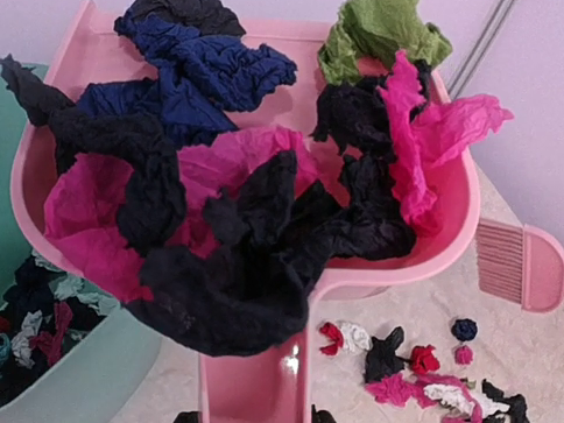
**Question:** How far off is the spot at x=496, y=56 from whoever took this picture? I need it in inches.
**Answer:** Approx. 30.5 inches.

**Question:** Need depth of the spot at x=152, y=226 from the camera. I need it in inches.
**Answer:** Approx. 3.4 inches.

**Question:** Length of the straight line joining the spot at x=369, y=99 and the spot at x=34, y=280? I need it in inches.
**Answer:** Approx. 15.7 inches.

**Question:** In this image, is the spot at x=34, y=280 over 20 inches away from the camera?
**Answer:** No.

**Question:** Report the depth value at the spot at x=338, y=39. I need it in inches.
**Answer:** Approx. 5.6 inches.

